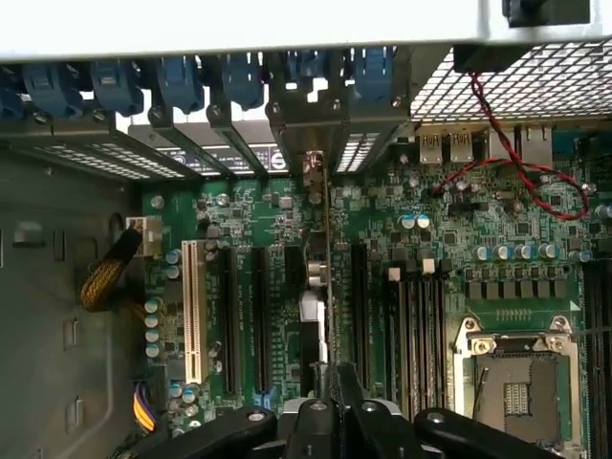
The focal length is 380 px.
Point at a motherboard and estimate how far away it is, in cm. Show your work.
Position in the image: (455, 287)
Opposite edges: (146, 294), (587, 294)
Size in pixels = 587 - 146 = 441 px
True size ≈ 27.7 cm
Distance = focal length * true size / size in pixels = 380 * 27.7 / 441 = 23.9 cm
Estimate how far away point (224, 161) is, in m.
0.195
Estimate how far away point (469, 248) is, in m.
0.234
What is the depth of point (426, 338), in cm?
23.1
